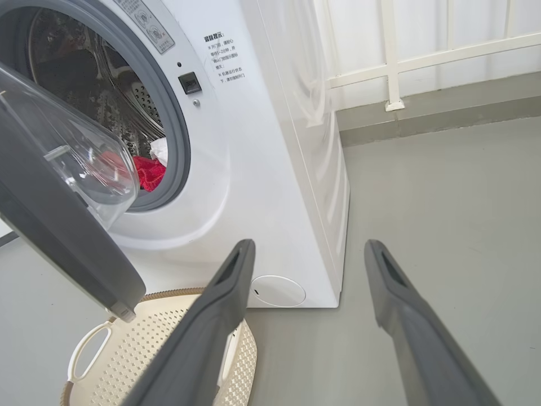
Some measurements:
**Tell me: the grey gasket located at (180, 141) or the drum located at (81, 67), which is nearer the camera?**
The grey gasket

**Which is nearer to the camera, would you say: pixel (306, 210) or pixel (338, 137)?**
Pixel (306, 210)

**What is the distance between the camera and pixel (515, 373)?**
34.9 cm

**please estimate depth for pixel (333, 298)**
50.9 cm

